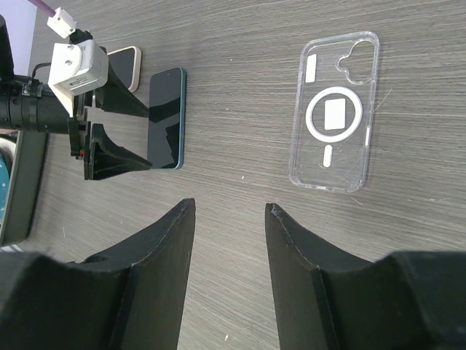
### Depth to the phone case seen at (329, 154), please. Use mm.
It's about 285 mm away.

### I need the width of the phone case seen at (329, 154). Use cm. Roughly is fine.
Looks like 8 cm.

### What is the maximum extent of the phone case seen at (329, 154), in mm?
around 156 mm

